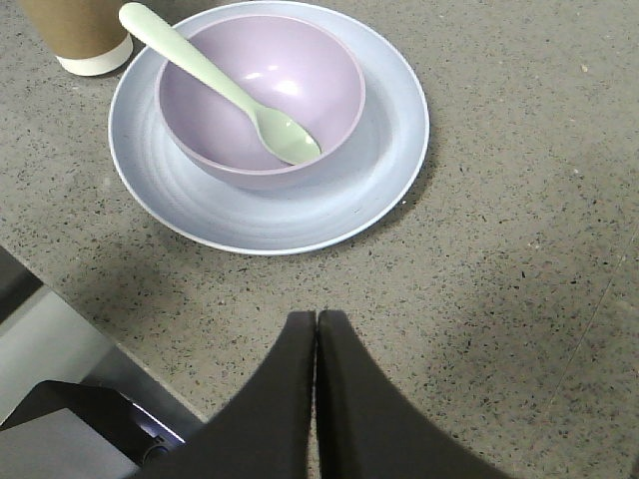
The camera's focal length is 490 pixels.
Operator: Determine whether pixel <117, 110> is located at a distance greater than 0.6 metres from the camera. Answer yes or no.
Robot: No.
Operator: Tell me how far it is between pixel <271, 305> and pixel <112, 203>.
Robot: Approximately 0.126 metres.
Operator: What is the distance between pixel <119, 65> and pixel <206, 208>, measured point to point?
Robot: roughly 0.150 metres
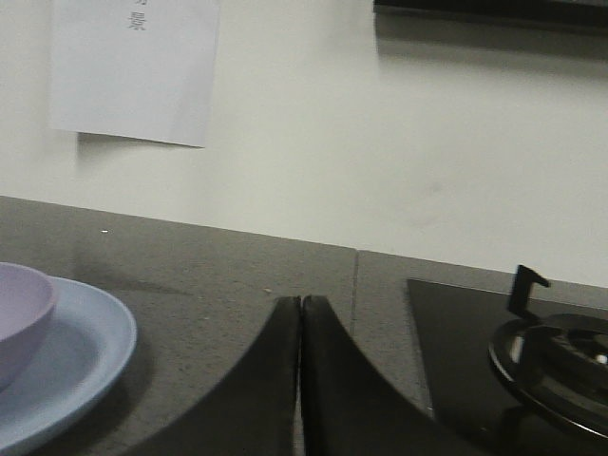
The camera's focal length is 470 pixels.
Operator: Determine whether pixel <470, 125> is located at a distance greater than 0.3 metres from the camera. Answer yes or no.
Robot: Yes.
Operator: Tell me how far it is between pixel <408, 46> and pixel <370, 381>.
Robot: Approximately 0.580 metres.
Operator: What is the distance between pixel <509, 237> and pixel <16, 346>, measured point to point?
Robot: roughly 0.569 metres
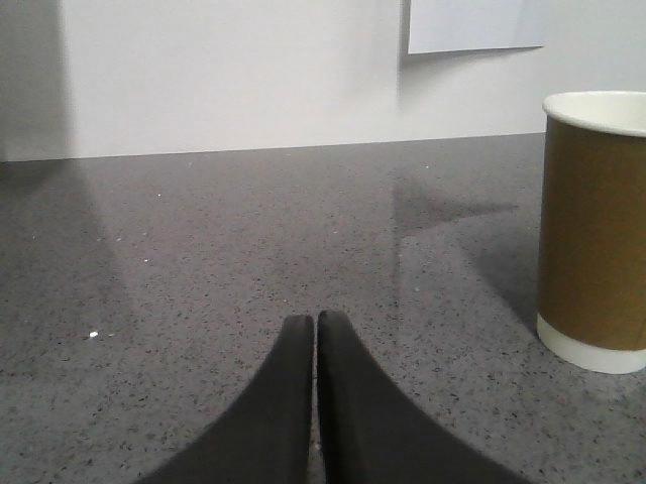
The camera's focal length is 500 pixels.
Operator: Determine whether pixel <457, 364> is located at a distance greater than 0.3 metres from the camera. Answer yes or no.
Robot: No.
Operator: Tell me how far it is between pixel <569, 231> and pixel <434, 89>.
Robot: Approximately 0.439 metres.
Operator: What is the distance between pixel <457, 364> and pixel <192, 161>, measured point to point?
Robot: roughly 0.445 metres
